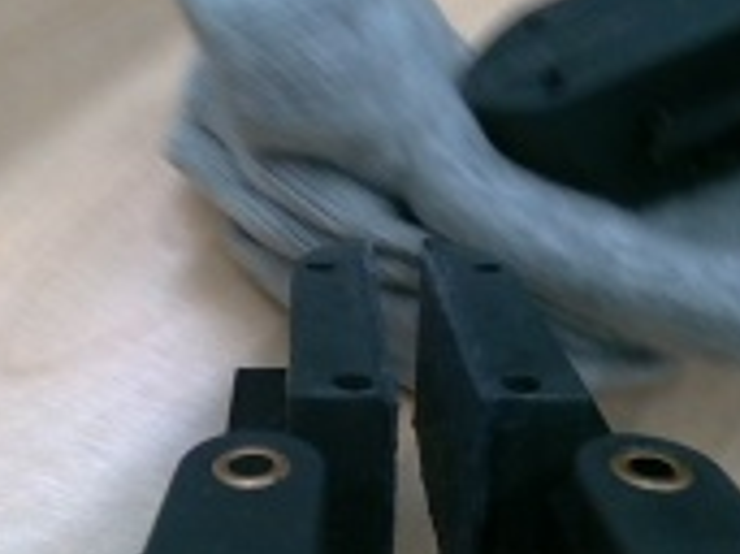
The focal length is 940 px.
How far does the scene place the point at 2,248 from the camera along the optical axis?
0.13 metres

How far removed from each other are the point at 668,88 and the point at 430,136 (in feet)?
0.08

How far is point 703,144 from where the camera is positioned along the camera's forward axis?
0.337 ft

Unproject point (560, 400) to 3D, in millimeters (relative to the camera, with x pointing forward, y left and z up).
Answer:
(61, -12, -8)

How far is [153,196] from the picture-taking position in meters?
0.14

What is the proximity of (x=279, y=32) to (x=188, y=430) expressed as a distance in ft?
0.18

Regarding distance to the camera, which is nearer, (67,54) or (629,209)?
(629,209)

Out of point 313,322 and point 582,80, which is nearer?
point 313,322

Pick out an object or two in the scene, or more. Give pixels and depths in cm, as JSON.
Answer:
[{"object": "sock", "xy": [339, 75], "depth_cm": 9.5}]

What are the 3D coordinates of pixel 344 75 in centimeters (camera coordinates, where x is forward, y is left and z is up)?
(9.6, 0.3, 2.0)

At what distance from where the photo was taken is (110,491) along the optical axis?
0.11 m

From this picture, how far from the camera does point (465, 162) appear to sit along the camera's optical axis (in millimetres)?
101

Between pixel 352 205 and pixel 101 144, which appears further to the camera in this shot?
pixel 101 144

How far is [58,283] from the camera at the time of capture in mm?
130

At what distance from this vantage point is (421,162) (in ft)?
0.32

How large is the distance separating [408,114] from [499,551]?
0.163 feet

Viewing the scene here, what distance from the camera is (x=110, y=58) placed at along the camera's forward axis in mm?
157
